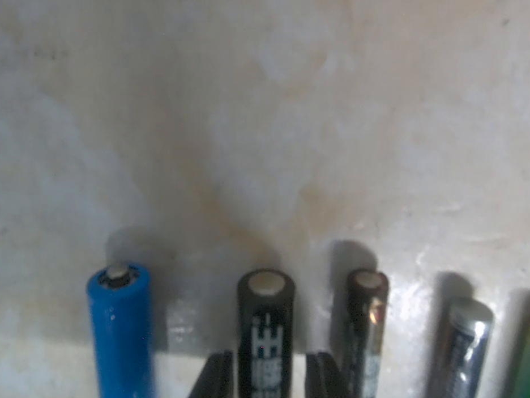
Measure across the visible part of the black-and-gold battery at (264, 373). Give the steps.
Actual size ≈ 1.3 cm
Edge pixels: (238, 373), (291, 373)
Size in the image = 291 − 238 = 53 px
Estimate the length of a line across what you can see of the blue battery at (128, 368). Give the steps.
Actual size ≈ 1.3 cm
Edge pixels: (97, 371), (153, 367)
Size in the image = √((153 − 97)² + (371 − 367)²) = 56 px
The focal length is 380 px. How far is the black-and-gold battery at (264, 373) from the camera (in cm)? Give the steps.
Distance from the camera = focal length × actual size ÷ size in the image = 380 × 1.3 ÷ 53 = 9.3 cm
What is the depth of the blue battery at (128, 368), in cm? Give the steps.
Distance from the camera = focal length × actual size ÷ size in the image = 380 × 1.3 ÷ 56 = 8.8 cm
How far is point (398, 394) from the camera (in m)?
0.105
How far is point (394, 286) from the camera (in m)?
0.097
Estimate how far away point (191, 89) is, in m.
0.085
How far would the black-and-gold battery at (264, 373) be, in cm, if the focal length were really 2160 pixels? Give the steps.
Distance from the camera = focal length × actual size ÷ size in the image = 2160 × 1.3 ÷ 53 = 53.0 cm
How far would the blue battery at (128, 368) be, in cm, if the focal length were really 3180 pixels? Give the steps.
Distance from the camera = focal length × actual size ÷ size in the image = 3180 × 1.3 ÷ 56 = 73.8 cm
